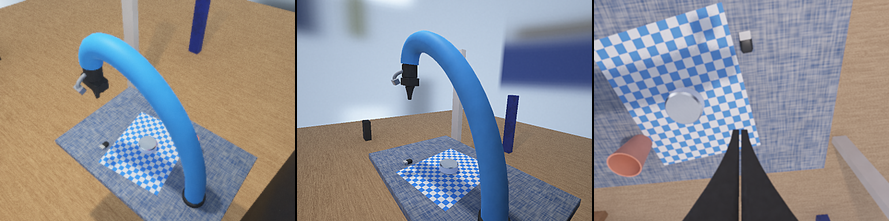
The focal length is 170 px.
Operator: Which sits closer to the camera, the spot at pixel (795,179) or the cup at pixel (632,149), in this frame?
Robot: I'd say the cup at pixel (632,149).
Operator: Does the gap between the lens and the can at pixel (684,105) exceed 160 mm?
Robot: Yes
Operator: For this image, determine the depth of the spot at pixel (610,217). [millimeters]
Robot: 2116 mm.
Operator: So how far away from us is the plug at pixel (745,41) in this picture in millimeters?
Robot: It's 332 mm away.
